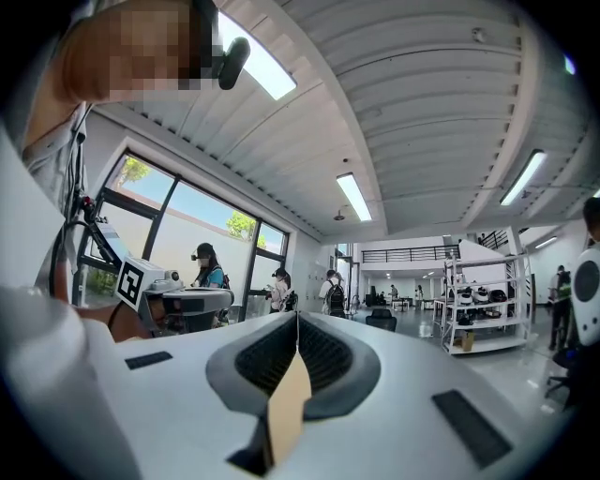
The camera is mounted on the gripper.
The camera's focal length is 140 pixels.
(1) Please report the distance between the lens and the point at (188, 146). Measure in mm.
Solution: Roughly 1460 mm.
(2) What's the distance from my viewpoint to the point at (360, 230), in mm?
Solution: Approximately 3573 mm.
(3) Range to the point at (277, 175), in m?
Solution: About 2.097 m.
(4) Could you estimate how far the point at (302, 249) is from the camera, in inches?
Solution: About 140.0 in from the camera.
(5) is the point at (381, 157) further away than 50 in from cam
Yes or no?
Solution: yes
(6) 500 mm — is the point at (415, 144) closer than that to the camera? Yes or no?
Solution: no
